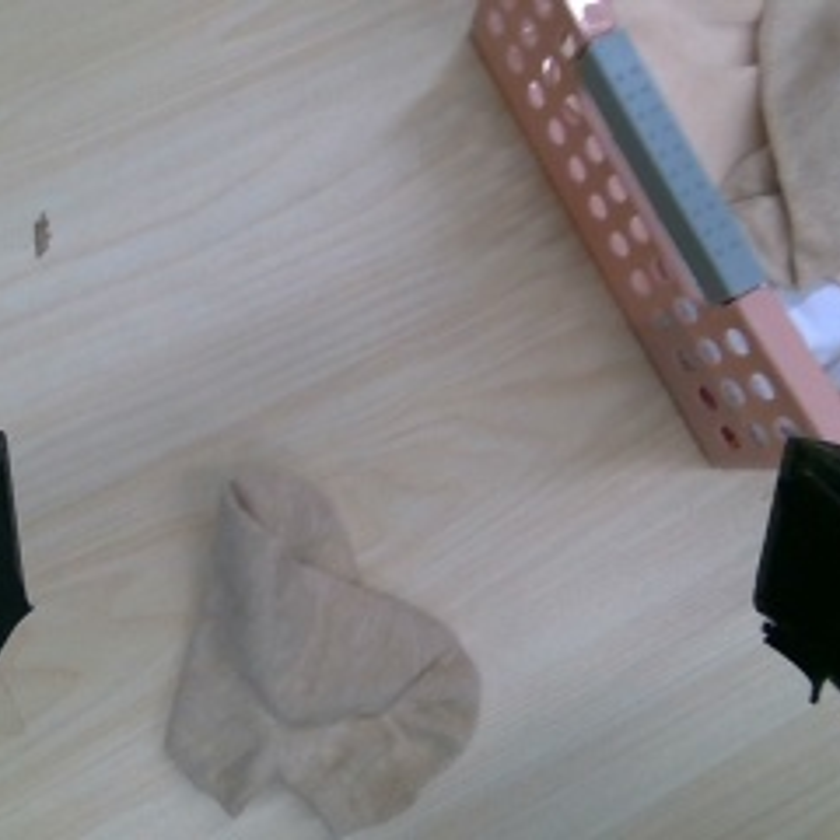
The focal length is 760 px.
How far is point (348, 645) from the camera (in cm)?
26.5
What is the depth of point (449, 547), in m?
0.271
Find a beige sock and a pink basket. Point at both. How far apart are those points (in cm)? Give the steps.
Beige sock: at (320, 684), depth ≈ 26.3 cm
Pink basket: at (698, 330), depth ≈ 23.9 cm
Offset across the image ≈ 16.9 cm
Depth offset = 26.3 − 23.9 = 2.4 cm
Total distance = √(offset across the image² + depth offset²) = √(16.9² + 2.4²) = 17.1 cm
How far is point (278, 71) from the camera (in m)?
0.285
